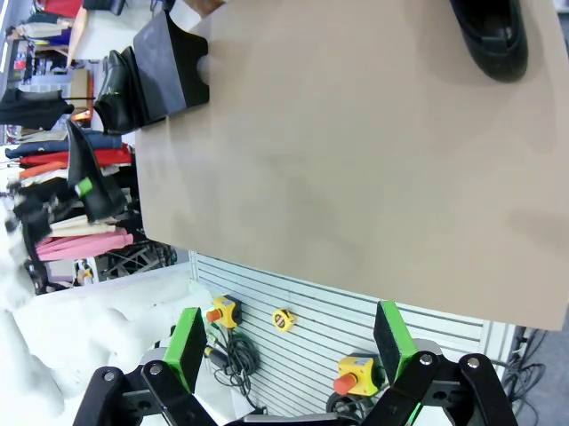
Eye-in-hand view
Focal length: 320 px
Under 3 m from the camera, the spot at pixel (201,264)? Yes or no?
Yes.
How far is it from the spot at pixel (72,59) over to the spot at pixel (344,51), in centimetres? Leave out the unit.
405.9
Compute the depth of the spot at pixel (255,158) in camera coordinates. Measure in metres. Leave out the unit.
0.609
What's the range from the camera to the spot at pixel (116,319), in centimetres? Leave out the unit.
86.5
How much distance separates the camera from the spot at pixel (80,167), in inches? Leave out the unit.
23.3
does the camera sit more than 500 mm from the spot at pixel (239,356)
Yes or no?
Yes.
